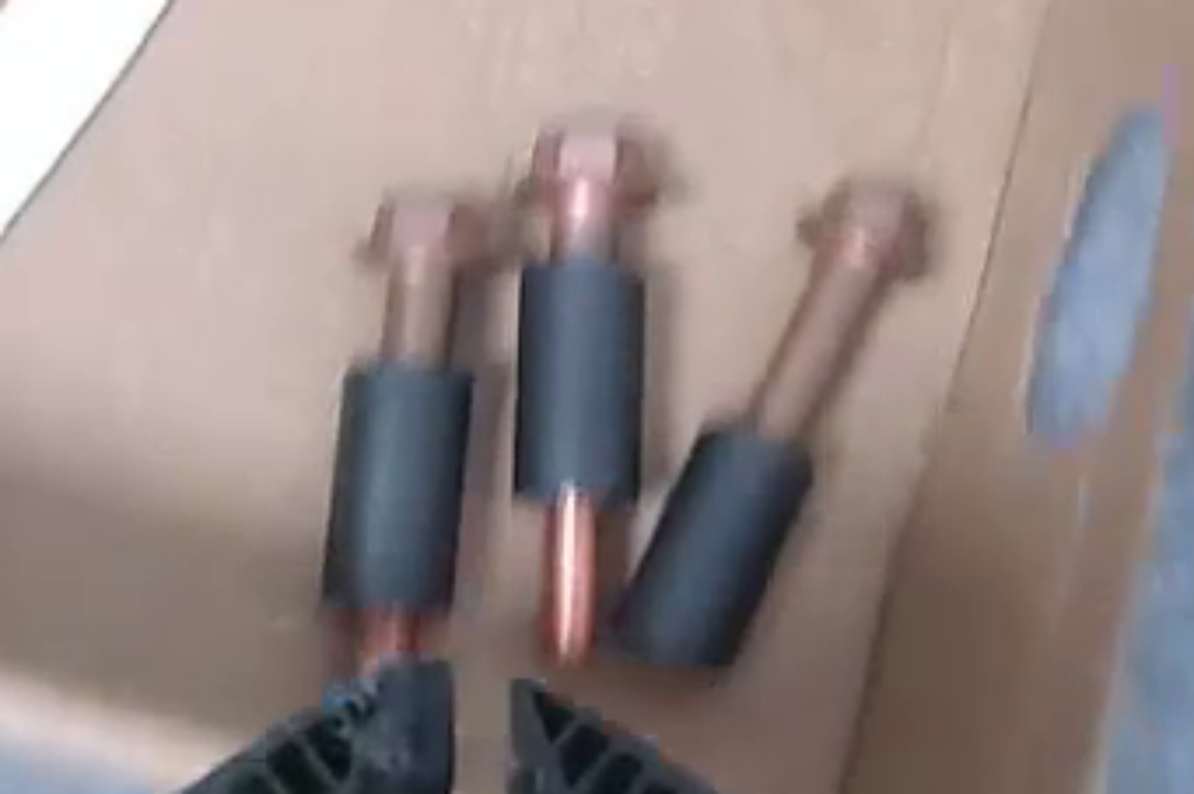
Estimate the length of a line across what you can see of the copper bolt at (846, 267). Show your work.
Real size: about 4.0 cm
Edges: (746, 416), (901, 187)
Size in the image = sqrt((901 - 746)^2 + (416 - 187)^2) = 277 px
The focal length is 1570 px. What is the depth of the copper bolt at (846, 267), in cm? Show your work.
Depth = focal length * real size / size in the image = 1570 * 4.0 / 277 = 22.7 cm
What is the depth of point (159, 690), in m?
0.219
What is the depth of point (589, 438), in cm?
21.6
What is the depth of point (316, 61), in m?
0.233
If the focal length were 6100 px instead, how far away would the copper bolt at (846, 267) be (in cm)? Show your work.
Depth = focal length * real size / size in the image = 6100 * 4.0 / 277 = 88.1 cm
